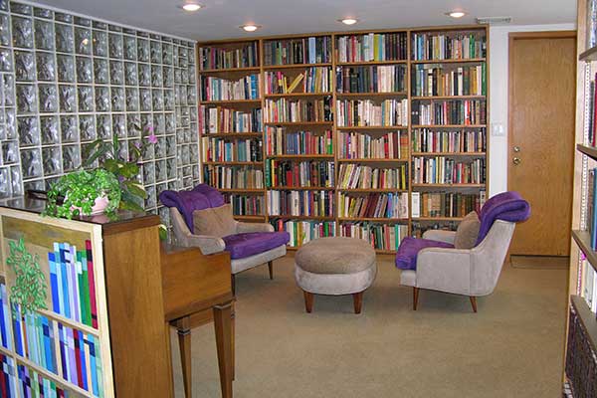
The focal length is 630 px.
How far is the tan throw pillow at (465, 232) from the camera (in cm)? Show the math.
Opposite edges: (472, 211), (463, 249)
Physical size: about 29.8 cm
Size in pixels = sqrt((472 - 463)^2 + (249 - 211)^2) = 39 px
Depth = focal length * physical size / size in pixels = 630 * 29.8 / 39 = 481.4 cm
